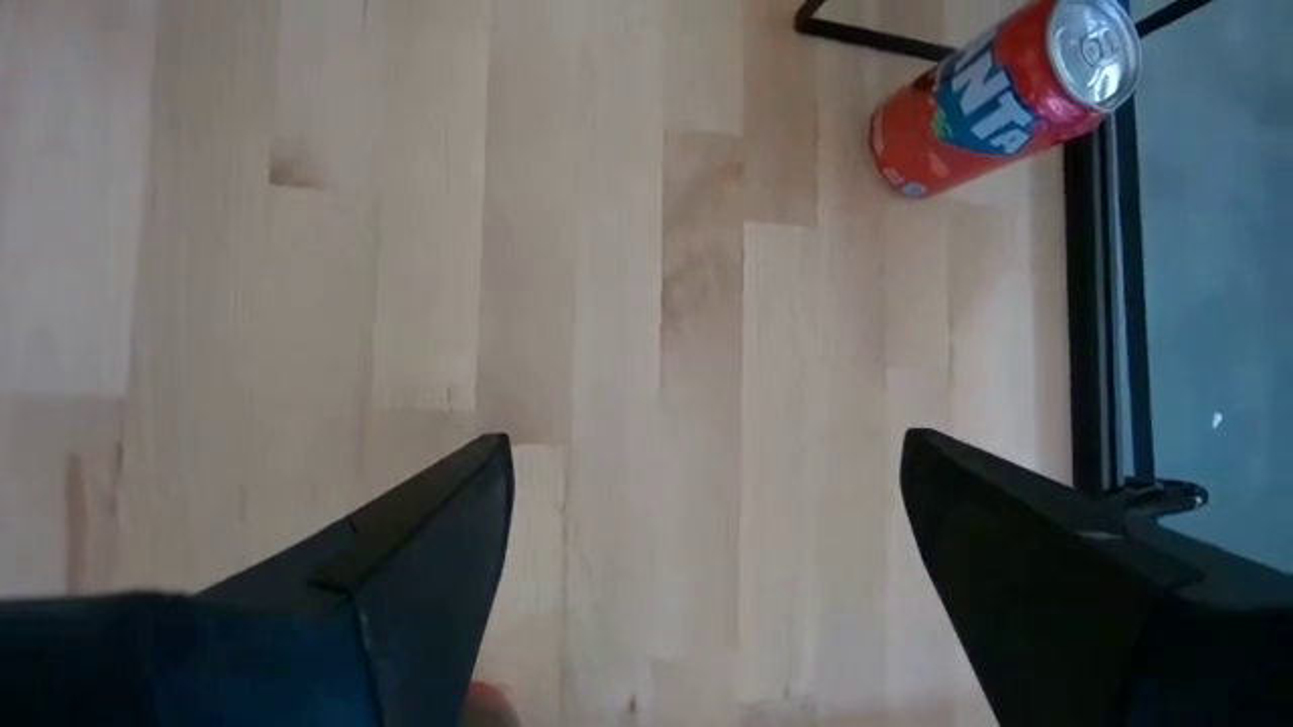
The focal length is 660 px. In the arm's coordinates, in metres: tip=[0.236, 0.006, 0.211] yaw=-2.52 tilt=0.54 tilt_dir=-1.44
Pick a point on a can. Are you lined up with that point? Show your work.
Can: at (1025, 89)
Where the gripper would land: (543, 452)
Offset right in the picture ≈ 0.199 m
Offset up in the picture ≈ 0.161 m
Picture right, in the arm's axes = (cos(yaw), sin(yaw)) = (cos(-2.52), sin(-2.52)) = (-0.813, -0.582)
Picture up, in the arm's axes = (-sin(yaw), cos(yaw)) = (0.582, -0.813)
Move = offset right × picture right + offset up × picture up = 0.199 × (-0.813, -0.582) + 0.161 × (0.582, -0.813) = (-0.068, -0.247) m
New position = tip + move = (0.236, 0.006) + (-0.068, -0.247) = (0.168, -0.241) m
Distance to move = √((-0.068)² + (-0.247)²) = 0.256 m
Lined up (within 0.02 m)? 0.256 ≥ 0.02, so no
